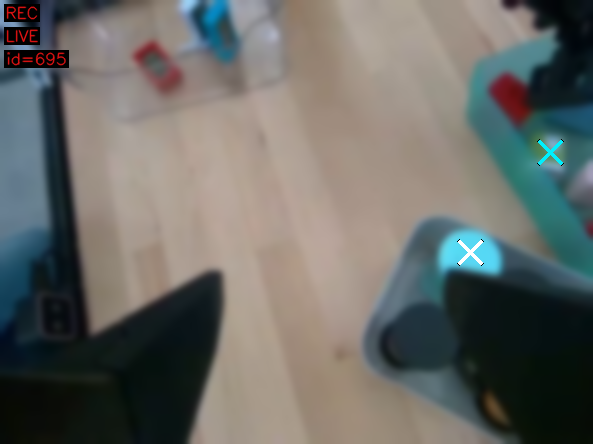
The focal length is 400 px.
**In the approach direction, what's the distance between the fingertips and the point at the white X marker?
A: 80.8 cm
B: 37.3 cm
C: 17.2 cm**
C

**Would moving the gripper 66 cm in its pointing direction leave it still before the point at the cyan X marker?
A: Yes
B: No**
B

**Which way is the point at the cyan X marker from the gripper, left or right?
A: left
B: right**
B

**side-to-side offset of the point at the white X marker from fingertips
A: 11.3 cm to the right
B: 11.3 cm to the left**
A

